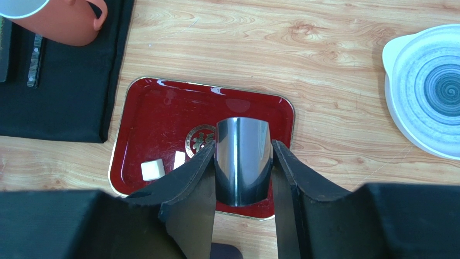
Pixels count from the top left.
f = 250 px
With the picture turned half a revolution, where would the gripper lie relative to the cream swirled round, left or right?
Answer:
Right.
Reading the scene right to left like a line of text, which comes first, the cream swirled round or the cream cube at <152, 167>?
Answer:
The cream swirled round.
